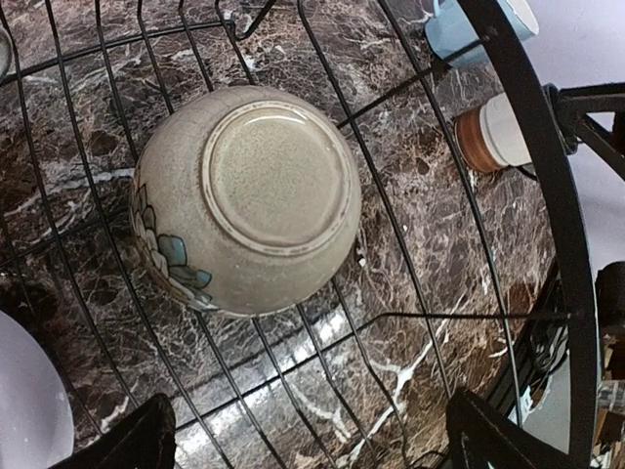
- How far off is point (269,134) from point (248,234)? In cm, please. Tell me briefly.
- Looks like 3.7 cm.
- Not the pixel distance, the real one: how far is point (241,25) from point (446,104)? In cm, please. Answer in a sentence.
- It's about 21.9 cm.
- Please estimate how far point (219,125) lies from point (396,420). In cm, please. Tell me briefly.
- Straight line: 25.1 cm.
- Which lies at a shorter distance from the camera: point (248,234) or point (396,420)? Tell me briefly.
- Point (248,234), I think.
